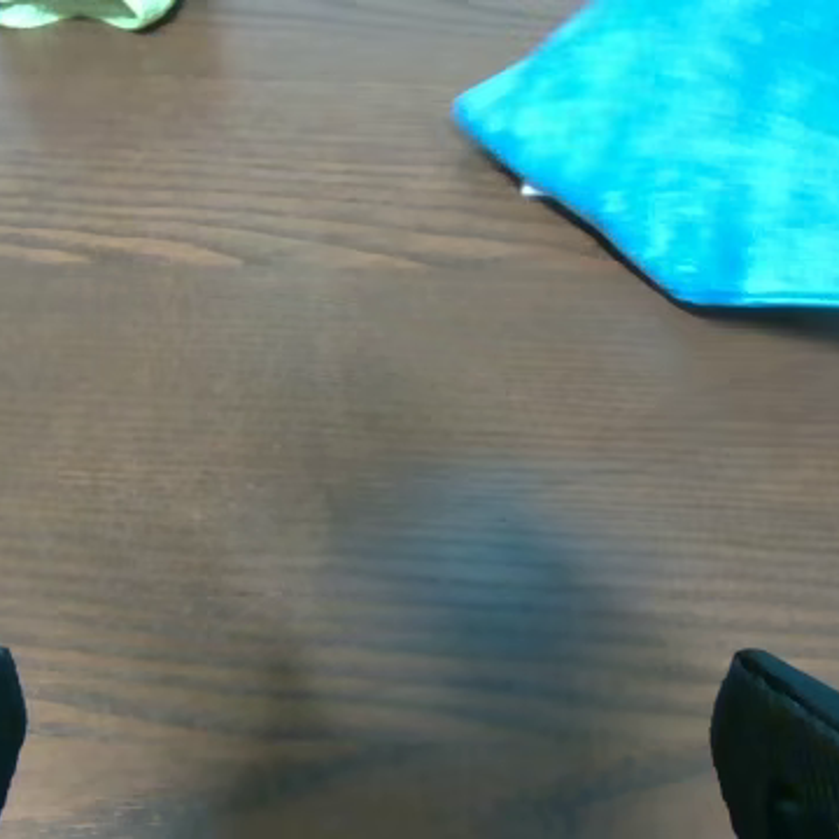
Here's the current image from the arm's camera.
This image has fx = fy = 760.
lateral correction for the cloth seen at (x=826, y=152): right
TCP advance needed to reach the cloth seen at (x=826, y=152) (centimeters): 21.3
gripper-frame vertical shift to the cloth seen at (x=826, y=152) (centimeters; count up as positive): 4.0
